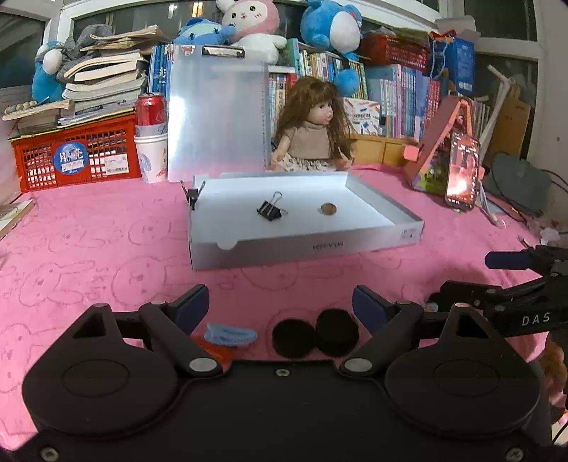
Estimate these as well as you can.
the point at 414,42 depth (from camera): 0.590m
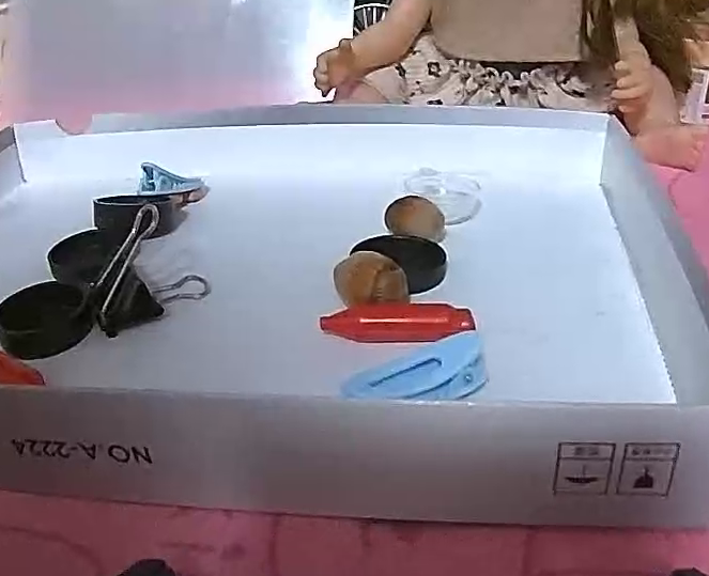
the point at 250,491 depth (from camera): 0.174m
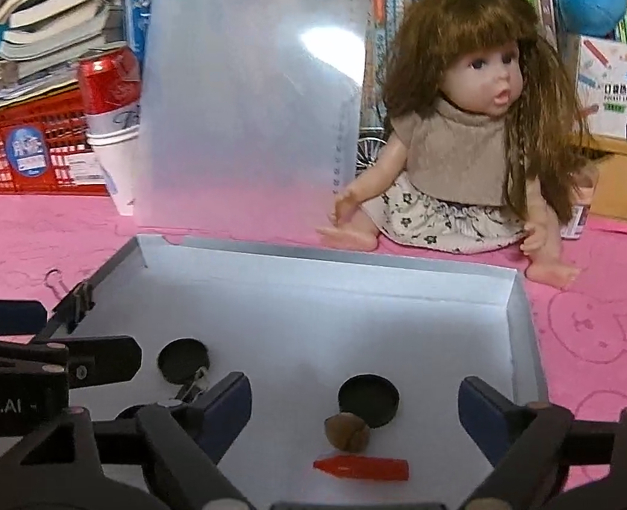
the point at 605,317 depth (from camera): 0.281m
